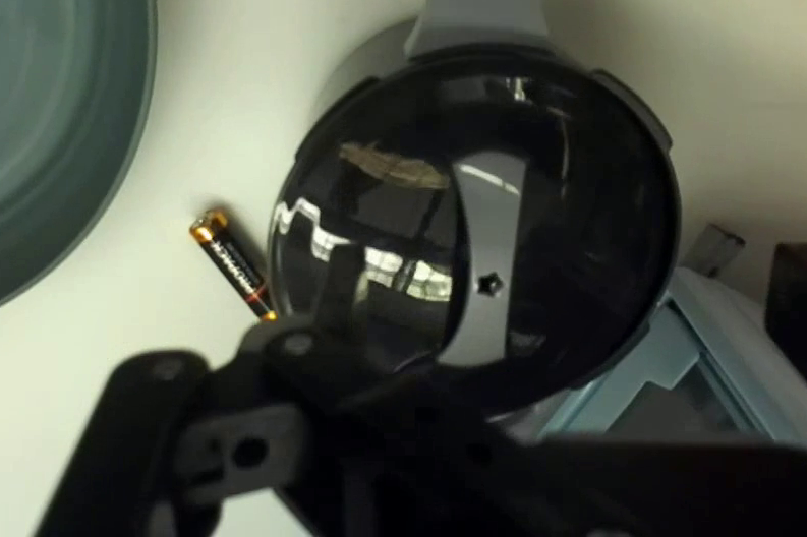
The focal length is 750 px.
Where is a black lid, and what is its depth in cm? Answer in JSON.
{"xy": [491, 131], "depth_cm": 17.9}
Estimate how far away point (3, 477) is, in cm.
32.5
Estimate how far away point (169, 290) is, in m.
0.30
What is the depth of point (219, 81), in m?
0.27
